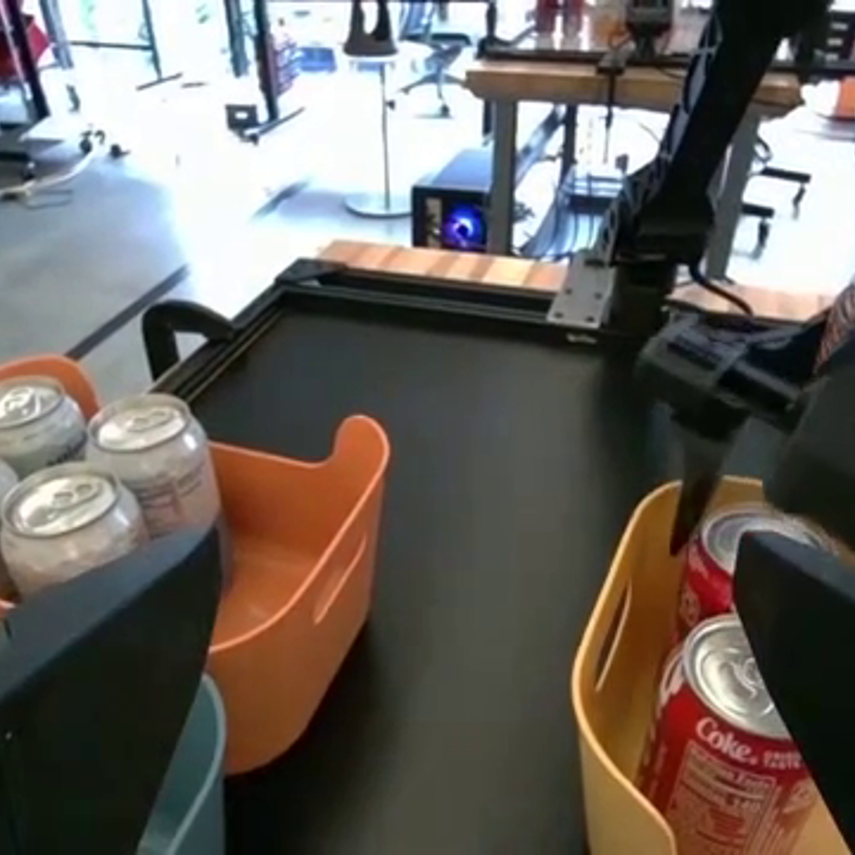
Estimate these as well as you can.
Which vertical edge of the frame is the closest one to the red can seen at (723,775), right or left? right
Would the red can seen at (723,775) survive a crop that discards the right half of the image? no
